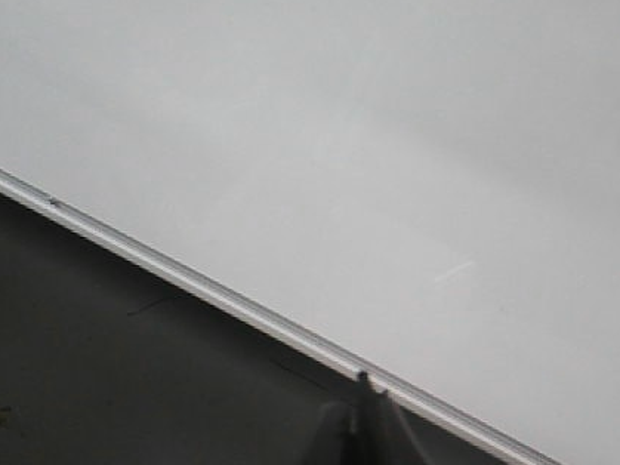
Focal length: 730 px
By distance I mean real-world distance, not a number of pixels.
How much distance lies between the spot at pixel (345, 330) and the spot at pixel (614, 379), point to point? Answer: 158 millimetres
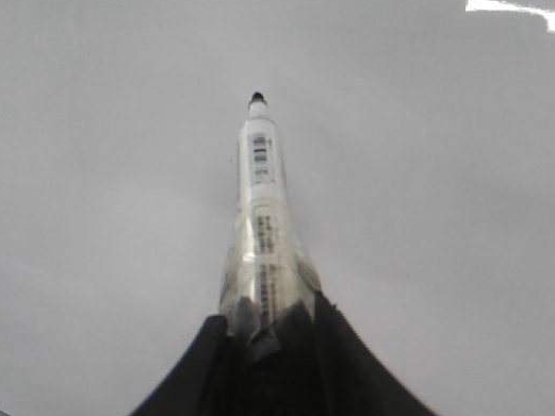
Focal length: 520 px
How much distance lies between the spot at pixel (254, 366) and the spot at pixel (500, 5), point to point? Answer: 190 millimetres
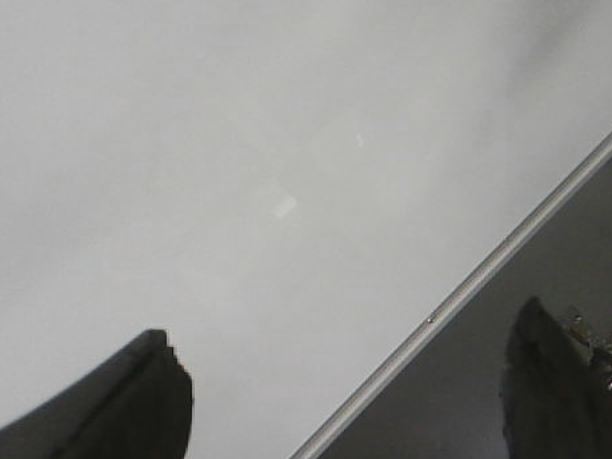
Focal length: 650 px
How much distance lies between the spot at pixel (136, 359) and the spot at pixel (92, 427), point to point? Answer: 17 millimetres
